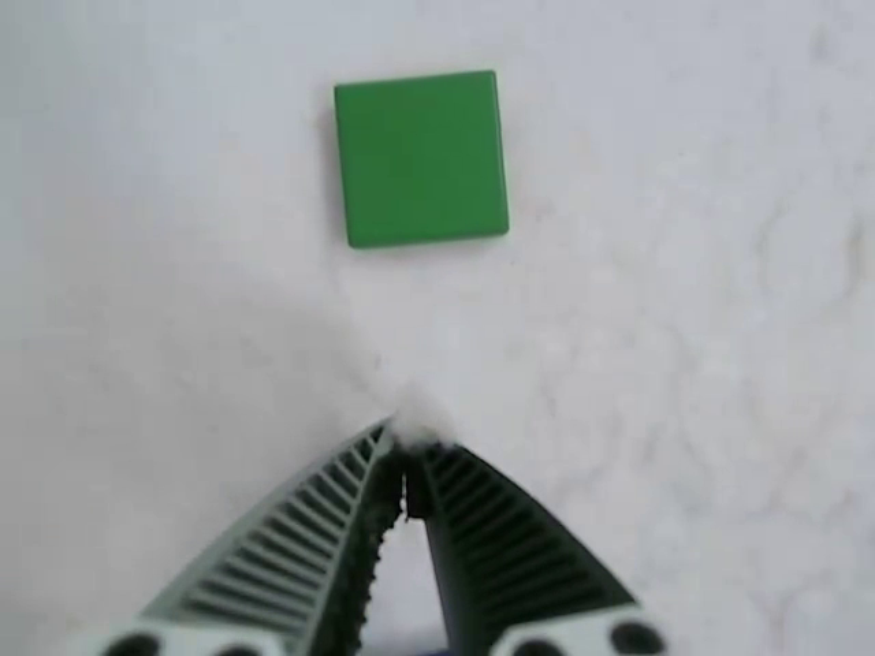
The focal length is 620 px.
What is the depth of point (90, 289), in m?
0.146
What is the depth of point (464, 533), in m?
0.100
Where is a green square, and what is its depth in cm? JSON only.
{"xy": [420, 160], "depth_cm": 13.2}
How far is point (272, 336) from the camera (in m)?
0.145
